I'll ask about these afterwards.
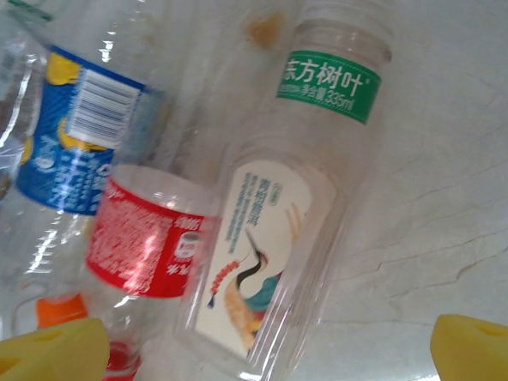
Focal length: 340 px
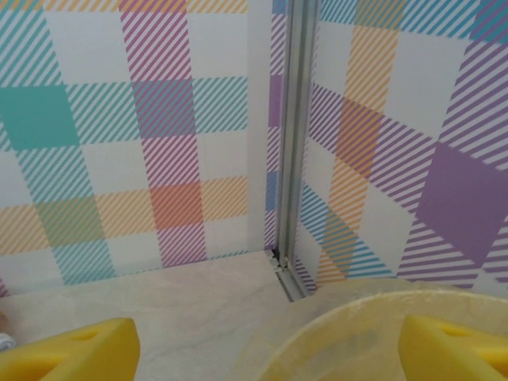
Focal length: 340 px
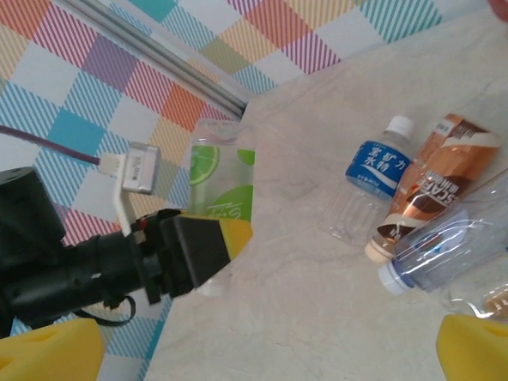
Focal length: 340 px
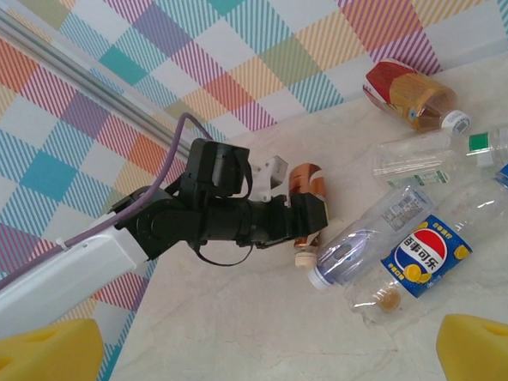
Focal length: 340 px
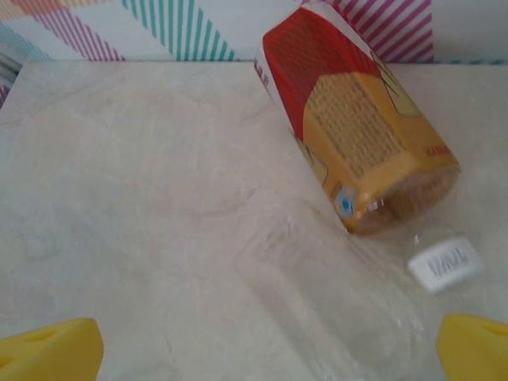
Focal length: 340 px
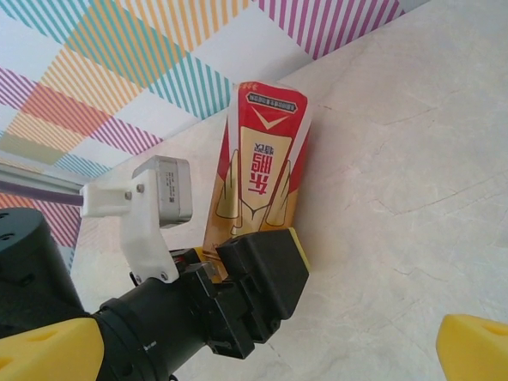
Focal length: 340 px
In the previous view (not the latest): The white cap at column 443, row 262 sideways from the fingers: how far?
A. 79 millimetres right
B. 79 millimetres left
A
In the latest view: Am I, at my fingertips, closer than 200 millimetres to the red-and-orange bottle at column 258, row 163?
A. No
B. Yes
B
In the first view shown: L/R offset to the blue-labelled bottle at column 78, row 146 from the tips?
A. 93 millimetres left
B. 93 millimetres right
A
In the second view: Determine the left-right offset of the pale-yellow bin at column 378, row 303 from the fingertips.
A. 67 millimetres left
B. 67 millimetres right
B
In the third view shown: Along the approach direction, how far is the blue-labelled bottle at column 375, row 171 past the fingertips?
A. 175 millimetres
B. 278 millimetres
B
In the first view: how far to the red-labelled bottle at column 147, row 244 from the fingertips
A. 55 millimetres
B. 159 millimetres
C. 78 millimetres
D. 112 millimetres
C
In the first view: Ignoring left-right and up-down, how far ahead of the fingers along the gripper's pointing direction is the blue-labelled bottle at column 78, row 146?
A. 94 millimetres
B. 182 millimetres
A
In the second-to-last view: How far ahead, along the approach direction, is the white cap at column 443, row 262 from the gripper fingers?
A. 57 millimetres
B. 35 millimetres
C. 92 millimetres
A
